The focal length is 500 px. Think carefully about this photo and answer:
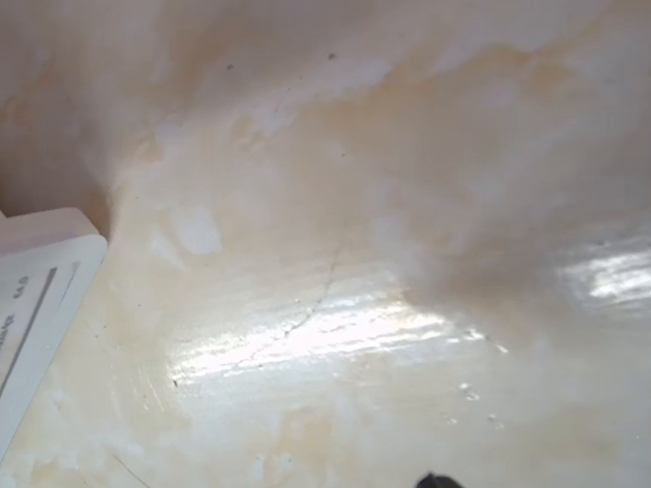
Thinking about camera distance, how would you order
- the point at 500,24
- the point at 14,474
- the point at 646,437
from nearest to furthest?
the point at 500,24, the point at 646,437, the point at 14,474

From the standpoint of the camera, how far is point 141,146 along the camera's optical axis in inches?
5.25

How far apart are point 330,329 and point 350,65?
65mm

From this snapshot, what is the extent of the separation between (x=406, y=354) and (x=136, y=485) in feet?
0.369

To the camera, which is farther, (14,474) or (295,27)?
(14,474)

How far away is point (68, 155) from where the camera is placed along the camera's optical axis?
13.7cm

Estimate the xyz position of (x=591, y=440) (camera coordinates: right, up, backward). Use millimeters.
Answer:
(60, -44, -145)

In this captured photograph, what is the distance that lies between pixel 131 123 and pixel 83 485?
0.140 meters

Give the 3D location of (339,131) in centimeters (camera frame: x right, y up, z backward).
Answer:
(0.2, 2.6, -12.7)

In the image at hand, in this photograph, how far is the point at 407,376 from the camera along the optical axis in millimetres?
146

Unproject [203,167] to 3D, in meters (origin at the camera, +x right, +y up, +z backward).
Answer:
(-0.033, 0.020, -0.133)

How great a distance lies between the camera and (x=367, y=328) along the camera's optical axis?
0.470 ft

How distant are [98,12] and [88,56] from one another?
1.1 centimetres

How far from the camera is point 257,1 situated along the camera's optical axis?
0.118 meters

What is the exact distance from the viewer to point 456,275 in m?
0.135

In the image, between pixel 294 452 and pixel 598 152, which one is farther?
pixel 294 452

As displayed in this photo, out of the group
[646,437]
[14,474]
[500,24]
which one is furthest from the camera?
[14,474]

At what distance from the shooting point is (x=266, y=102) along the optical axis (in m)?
0.126

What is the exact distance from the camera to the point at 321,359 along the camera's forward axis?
0.149 metres

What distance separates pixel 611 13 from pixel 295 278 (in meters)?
0.083

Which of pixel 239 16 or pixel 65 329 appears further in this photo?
pixel 65 329

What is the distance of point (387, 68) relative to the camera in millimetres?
121
